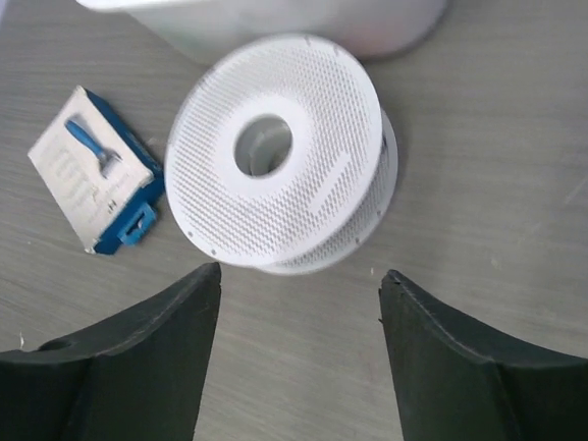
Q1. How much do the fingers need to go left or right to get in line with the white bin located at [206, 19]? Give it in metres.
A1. It comes to 0.082 metres left.

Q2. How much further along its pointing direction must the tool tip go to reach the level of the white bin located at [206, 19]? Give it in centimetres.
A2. About 26.4 centimetres along the axis.

